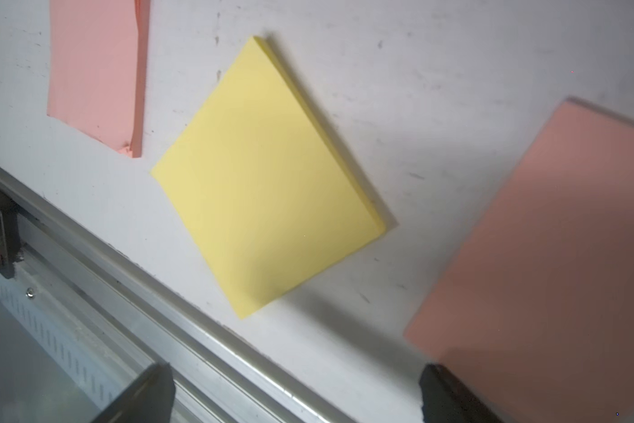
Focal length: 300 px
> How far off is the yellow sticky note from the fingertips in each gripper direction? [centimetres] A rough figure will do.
1 cm to the left; 4 cm up; 5 cm forward.
